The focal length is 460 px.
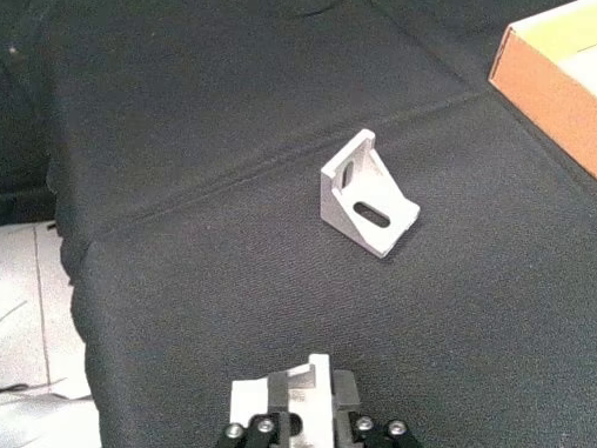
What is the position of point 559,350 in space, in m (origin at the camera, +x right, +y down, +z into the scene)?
(0.116, 0.056, 0.209)

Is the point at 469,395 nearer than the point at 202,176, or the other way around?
the point at 469,395

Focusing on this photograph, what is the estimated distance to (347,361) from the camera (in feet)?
0.680

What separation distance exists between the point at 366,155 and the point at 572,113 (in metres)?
0.122

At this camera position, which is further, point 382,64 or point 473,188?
point 382,64

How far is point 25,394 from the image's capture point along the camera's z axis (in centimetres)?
86.6

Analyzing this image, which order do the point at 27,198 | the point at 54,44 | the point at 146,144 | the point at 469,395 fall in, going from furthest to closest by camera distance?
1. the point at 27,198
2. the point at 54,44
3. the point at 146,144
4. the point at 469,395

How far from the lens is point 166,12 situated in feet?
1.178

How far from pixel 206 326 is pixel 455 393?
0.375 ft

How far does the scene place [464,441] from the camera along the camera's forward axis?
0.620 ft

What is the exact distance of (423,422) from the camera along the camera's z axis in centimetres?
19.3

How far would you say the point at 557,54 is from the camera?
30.9cm

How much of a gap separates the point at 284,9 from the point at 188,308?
0.825 ft

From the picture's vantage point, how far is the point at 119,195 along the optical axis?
261 mm

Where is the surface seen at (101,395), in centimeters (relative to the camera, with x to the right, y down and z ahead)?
(-9.0, 7.9, 20.7)

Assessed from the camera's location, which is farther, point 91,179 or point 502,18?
point 502,18

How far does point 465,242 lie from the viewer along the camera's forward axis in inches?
9.46

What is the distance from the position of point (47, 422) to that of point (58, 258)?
0.547 metres

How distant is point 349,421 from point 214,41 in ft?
0.942

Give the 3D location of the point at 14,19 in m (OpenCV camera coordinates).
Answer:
(-0.493, -0.356, 0.774)

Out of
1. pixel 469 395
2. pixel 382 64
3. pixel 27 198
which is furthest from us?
pixel 27 198

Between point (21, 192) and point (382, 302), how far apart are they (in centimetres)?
114.1

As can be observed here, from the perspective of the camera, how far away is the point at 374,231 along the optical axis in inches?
9.32
